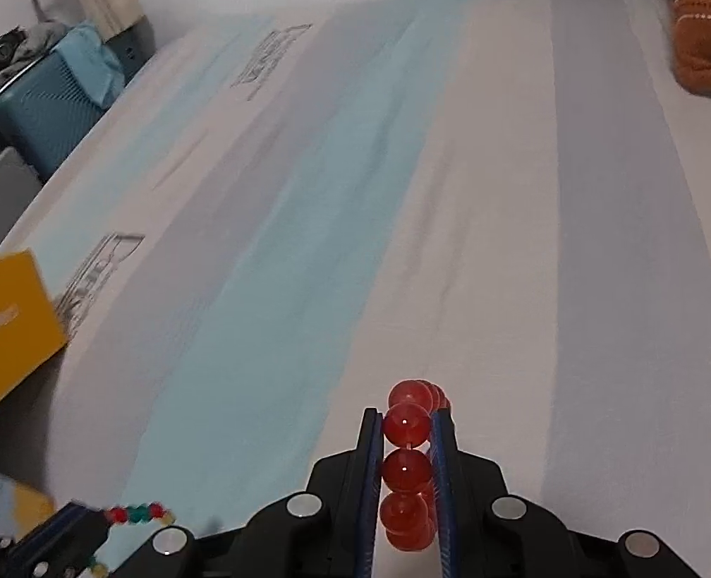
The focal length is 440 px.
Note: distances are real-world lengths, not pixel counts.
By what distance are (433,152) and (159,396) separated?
372mm

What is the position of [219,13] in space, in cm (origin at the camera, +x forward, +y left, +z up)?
(96.6, 39.2, 74.4)

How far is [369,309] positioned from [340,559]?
28.6 cm

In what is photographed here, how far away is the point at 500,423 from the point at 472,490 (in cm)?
19.8

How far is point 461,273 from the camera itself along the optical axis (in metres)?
0.347

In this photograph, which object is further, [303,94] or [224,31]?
[224,31]

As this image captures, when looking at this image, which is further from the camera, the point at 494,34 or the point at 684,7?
the point at 494,34

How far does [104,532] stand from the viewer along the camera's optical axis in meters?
0.158

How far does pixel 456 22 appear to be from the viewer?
0.672m

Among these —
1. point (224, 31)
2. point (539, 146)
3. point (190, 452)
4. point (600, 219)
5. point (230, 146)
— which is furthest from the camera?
point (224, 31)

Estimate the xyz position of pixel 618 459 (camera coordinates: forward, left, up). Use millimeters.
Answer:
(217, -161, -105)

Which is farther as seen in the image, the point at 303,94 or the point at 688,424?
the point at 303,94

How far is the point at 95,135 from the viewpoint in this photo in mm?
804

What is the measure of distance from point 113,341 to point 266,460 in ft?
0.789

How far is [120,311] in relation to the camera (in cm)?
43.4

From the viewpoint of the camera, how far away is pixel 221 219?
48.6 cm

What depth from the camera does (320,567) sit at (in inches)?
2.42

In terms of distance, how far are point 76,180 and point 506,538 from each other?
926mm

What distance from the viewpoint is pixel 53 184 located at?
0.729 metres

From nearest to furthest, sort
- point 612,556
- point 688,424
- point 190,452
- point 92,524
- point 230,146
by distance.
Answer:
point 612,556 < point 92,524 < point 688,424 < point 190,452 < point 230,146

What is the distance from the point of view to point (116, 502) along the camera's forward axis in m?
0.286

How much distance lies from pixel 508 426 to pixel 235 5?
116.3 cm

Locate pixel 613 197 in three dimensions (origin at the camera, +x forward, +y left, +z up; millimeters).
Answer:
(358, -244, 93)
